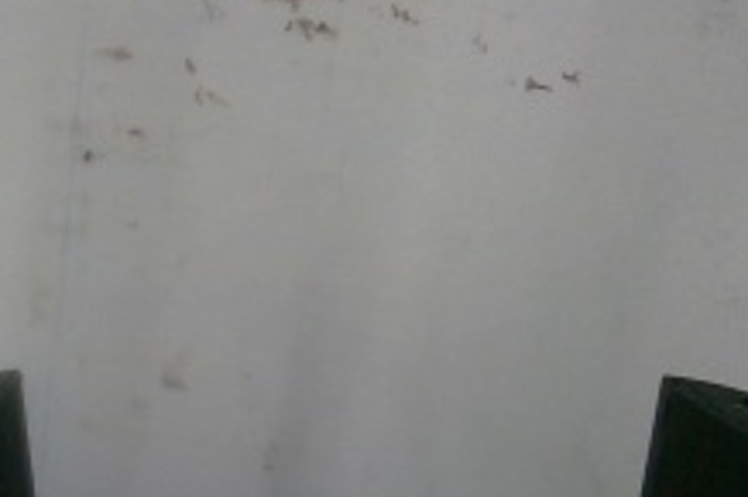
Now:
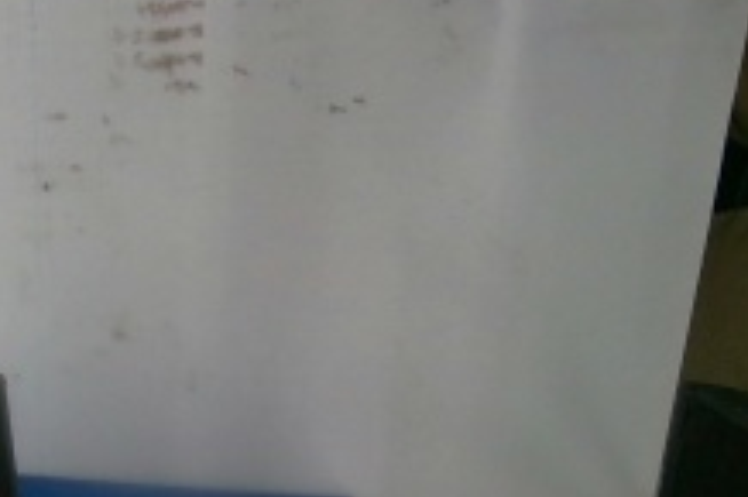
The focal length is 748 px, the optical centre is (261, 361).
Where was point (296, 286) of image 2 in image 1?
[442, 336]
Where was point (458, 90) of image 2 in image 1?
[717, 77]
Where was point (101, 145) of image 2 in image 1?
[178, 103]
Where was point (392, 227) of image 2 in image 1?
[594, 266]
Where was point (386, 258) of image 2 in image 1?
[577, 309]
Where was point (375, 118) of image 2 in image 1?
[591, 104]
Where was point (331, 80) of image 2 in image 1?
[533, 42]
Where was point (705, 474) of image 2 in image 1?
on the gripper
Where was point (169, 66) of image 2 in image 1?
out of view
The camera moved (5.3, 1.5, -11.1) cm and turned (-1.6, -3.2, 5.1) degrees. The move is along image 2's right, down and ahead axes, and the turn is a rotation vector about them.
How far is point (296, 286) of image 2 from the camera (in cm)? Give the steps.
Same point in image 1: (442, 336)
Lens distortion: small
Corrected for the turn = (442, 336) rotated by (1.6, 3.2, -5.1) degrees = (483, 296)
Shift in x = 483 − 296 = 187 px
Pixels from centre = 483 − 261 = 222 px
Depth = (focal length × move right − pixels from centre × move ahead) ÷ shift = (748 × 5.3 − 222 × (-11.1)) ÷ 187 = (3964.4 − (-2464.2)) ÷ 187 = 6428.6 ÷ 187 = 34.4 cm
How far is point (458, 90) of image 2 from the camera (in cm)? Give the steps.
Same point in image 1: (717, 77)
Lens distortion: small
Corrected for the turn = (717, 77) rotated by (1.6, 3.2, -5.1) degrees = (753, -1)
Shift in x = 753 − 458 = 295 px
Pixels from centre = 753 − 261 = 492 px
Depth = (focal length × move right − pixels from centre × move ahead) ÷ shift = (748 × 5.3 − 492 × (-11.1)) ÷ 295 = (3964.4 − (-5461.2)) ÷ 295 = 9425.6 ÷ 295 = 32.0 cm
